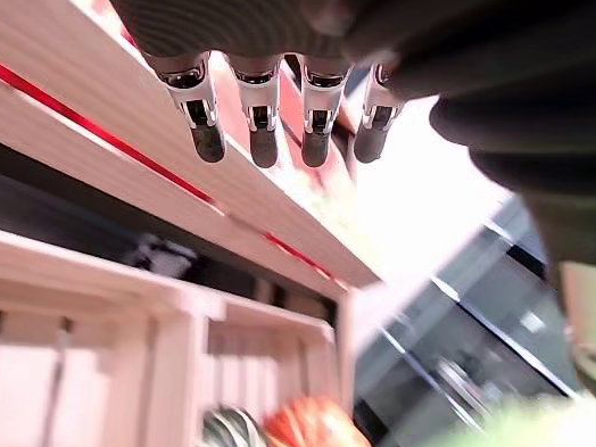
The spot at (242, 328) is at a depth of 0.721 metres.
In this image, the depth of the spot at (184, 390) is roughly 0.420 metres.
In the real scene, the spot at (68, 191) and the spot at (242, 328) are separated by 0.459 metres, point to point.
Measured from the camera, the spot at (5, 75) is 0.240 metres away.
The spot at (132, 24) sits 0.078 metres from the camera.
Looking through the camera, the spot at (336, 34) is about 0.068 metres away.
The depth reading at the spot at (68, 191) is 0.351 metres.
